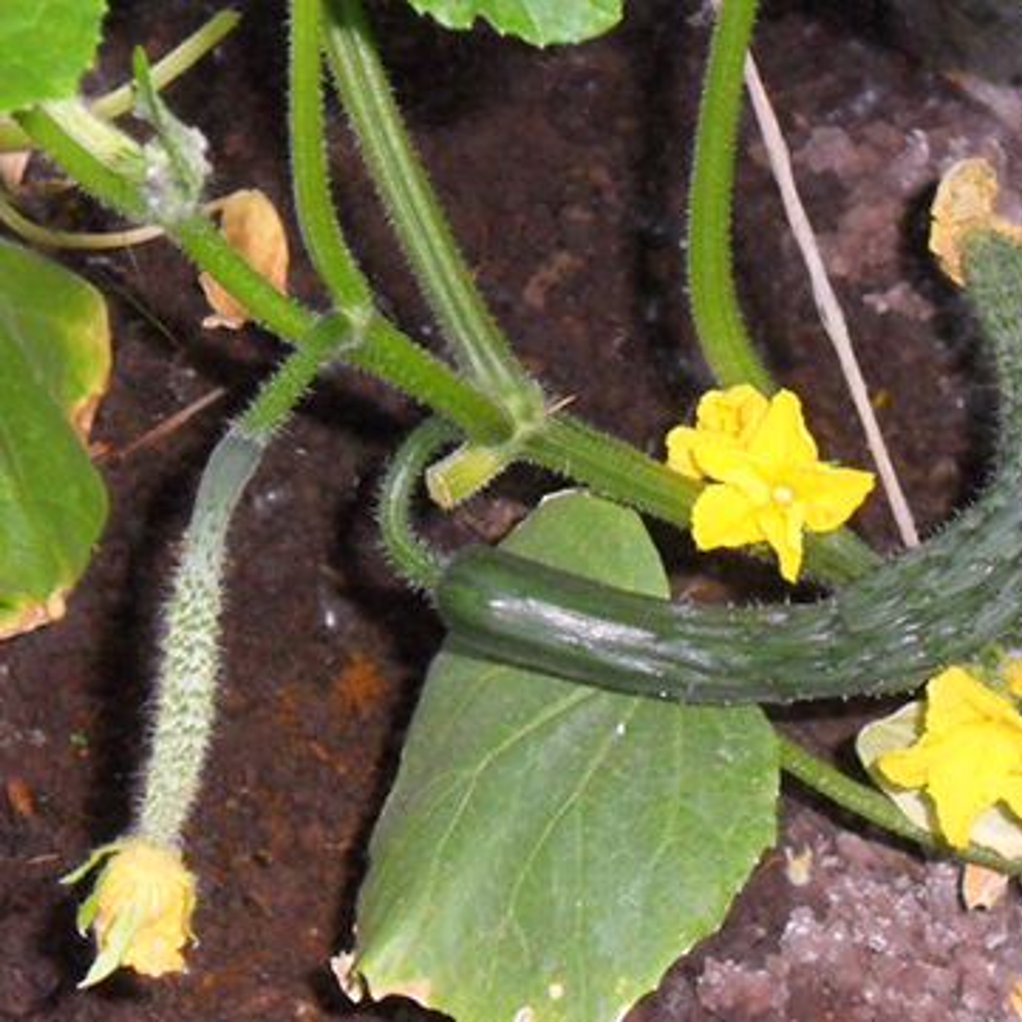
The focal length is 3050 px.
* **the green leaf near (x=559, y=819) real width:** 0.088 m.
* **distance camera to the green leaf near (x=559, y=819):** 0.754 m.
* **the dark green cucumber near (x=884, y=601) camera range:** 0.739 m.
* **distance from the dark green cucumber near (x=884, y=601) to the green leaf near (x=559, y=819):** 0.098 m.
